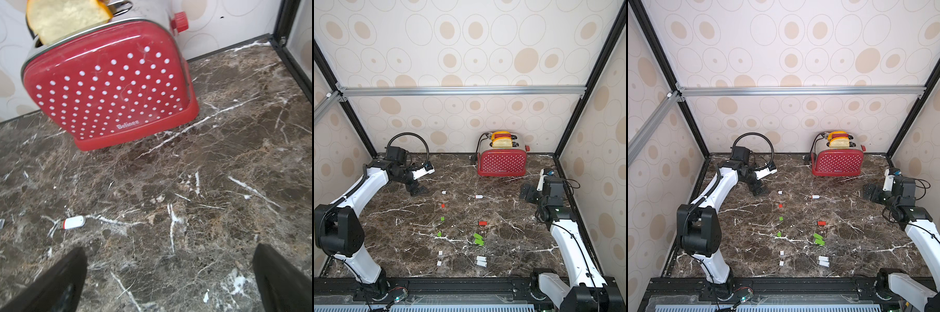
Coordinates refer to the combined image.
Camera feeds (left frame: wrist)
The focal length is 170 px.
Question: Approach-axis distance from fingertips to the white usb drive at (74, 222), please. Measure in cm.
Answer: approx. 17.5 centimeters

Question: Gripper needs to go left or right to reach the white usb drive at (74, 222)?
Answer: left

